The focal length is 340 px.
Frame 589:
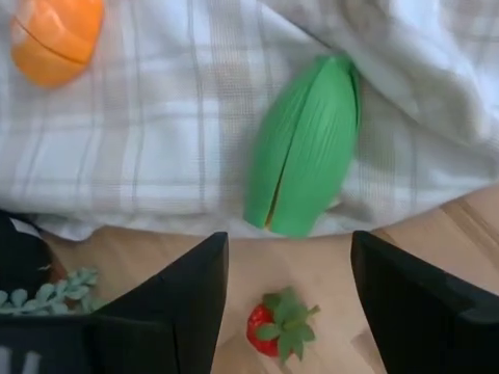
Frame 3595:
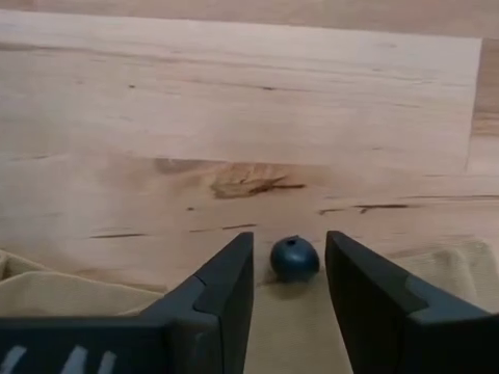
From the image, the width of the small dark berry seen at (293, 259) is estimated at 1.5 centimetres.
